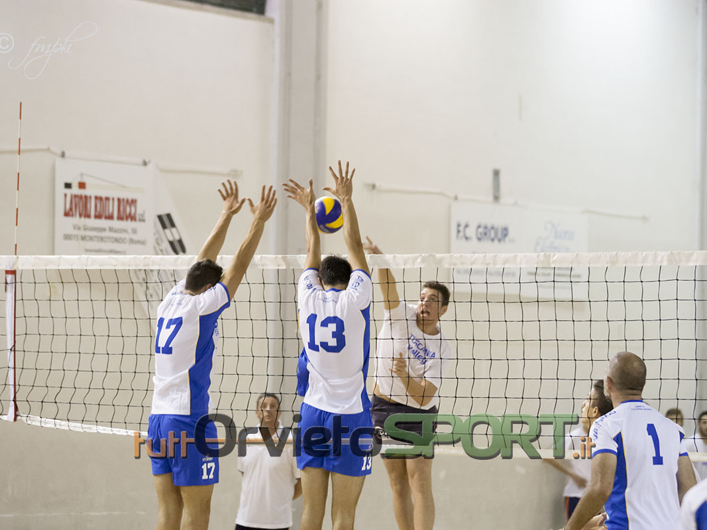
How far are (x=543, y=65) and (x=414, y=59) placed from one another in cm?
259

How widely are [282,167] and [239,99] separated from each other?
2.94ft

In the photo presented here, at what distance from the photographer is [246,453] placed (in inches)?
594

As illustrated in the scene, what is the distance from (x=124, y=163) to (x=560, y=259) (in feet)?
21.5

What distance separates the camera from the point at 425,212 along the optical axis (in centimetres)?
1968

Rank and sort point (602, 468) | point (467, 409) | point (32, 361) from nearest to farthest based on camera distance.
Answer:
point (602, 468), point (32, 361), point (467, 409)

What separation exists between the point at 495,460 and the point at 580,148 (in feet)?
14.9

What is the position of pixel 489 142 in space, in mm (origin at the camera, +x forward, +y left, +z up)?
(20660, -1712, 1549)

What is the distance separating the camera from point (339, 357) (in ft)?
33.2

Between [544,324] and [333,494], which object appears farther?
[544,324]

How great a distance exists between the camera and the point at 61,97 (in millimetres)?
16460

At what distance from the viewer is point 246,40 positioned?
59.7ft

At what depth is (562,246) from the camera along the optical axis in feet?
70.0

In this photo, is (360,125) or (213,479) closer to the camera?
(213,479)

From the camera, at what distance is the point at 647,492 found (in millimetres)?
7978

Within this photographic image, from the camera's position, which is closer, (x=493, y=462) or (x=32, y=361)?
(x=32, y=361)

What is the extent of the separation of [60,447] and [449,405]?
5087 millimetres

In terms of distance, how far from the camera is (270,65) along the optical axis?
60.3ft

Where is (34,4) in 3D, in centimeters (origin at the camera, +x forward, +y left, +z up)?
(1635, 318, 259)

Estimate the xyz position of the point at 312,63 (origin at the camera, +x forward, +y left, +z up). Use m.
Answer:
(18.22, 0.46, 2.24)

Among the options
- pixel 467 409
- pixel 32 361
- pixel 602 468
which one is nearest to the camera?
pixel 602 468

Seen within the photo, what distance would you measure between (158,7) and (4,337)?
396cm

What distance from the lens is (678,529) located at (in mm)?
5956
